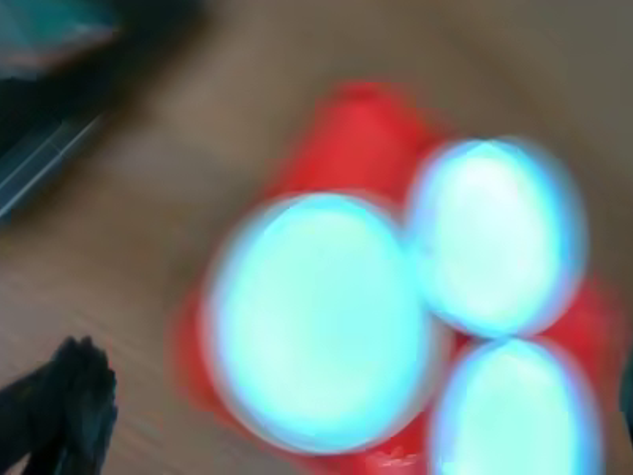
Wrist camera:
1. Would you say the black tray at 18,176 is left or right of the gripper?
That's left.
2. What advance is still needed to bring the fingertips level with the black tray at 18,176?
0.191m or so.
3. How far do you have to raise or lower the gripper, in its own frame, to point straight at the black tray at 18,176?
Move the gripper 0.047m down.
